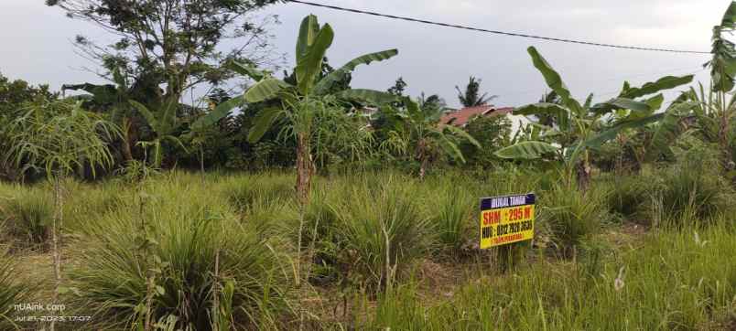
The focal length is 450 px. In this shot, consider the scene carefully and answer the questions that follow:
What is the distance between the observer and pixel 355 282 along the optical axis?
10.0ft

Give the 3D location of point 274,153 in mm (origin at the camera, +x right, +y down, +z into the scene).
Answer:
(-2825, -372, 13641)

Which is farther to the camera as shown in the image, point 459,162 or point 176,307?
point 459,162

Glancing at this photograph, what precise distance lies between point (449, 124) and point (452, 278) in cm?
748

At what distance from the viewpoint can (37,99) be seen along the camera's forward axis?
300 cm

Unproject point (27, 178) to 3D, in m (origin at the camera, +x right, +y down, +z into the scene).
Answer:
(-11.02, 0.43, 14.64)

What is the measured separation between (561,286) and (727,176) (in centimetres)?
747

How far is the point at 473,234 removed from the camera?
17.9ft

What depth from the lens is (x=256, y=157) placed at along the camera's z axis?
533 inches

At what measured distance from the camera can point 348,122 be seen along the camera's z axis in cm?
455

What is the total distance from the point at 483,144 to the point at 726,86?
518 cm

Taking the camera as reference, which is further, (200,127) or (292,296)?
(200,127)

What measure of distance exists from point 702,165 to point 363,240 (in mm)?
6900

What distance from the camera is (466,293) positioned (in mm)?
3623

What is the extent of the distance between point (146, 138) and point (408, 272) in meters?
13.1

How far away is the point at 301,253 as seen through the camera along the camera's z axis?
415 centimetres

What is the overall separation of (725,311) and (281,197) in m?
5.95

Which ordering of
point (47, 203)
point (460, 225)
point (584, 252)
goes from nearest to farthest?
point (584, 252) → point (460, 225) → point (47, 203)

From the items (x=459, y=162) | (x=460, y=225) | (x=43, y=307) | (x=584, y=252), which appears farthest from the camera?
(x=459, y=162)

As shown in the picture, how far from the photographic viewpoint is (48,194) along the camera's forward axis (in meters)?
6.91

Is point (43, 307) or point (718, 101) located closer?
point (43, 307)

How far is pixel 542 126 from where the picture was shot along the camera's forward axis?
9898 millimetres

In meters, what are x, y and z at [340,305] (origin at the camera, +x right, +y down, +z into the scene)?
(-0.23, 1.15, 3.69)
